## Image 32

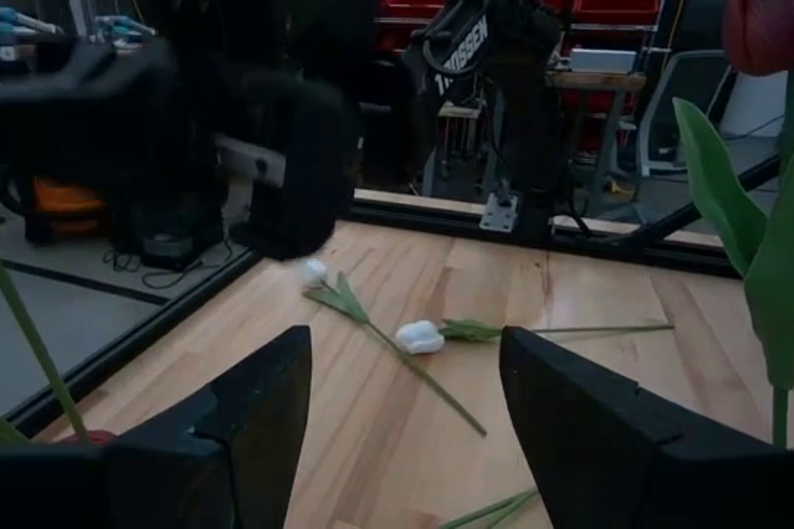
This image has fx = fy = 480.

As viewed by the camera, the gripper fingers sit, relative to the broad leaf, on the left.
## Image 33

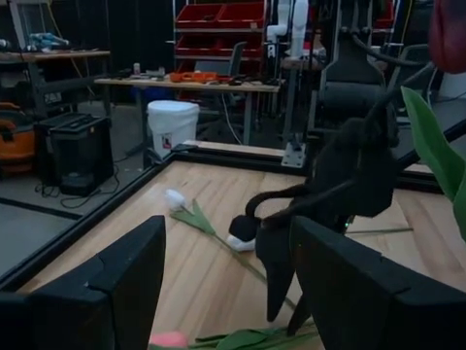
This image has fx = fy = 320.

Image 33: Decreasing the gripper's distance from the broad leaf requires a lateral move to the right.
